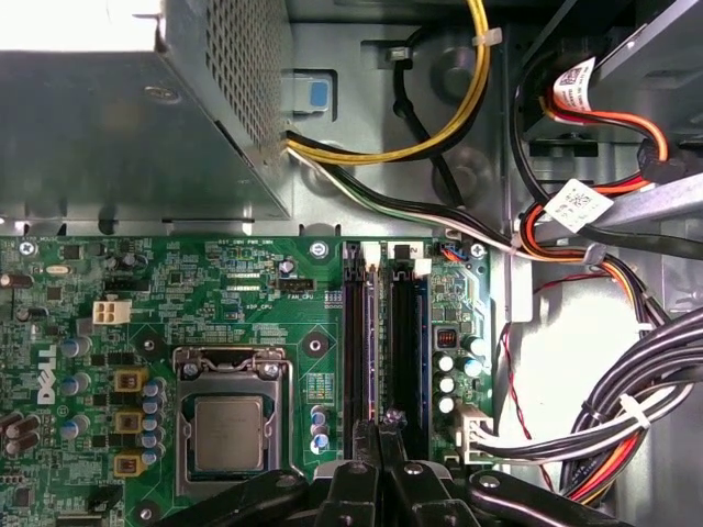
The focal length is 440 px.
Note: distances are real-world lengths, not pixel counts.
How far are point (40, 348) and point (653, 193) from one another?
0.242m

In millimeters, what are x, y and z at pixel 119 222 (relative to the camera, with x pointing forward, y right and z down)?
(206, -110, -22)

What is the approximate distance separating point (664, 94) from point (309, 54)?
0.153 metres

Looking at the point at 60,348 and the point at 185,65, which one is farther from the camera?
the point at 60,348

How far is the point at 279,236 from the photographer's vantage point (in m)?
0.201

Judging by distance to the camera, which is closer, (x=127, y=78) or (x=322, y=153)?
(x=127, y=78)

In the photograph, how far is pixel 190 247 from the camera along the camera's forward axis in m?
0.200

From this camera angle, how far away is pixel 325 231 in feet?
0.688

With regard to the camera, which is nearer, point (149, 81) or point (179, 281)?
point (149, 81)

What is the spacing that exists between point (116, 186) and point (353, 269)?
0.099m

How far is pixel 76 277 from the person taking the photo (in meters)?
0.198

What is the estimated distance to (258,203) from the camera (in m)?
0.168

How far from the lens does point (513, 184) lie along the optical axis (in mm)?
209

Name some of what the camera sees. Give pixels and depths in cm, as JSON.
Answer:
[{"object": "green motherboard", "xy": [220, 284], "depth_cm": 19.9}, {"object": "CPU socket", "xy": [229, 432], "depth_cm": 19.0}]

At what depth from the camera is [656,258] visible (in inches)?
6.53

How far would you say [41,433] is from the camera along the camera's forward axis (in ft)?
0.638

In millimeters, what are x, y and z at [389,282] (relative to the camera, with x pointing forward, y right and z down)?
(193, 17, 6)

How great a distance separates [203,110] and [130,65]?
0.058 feet
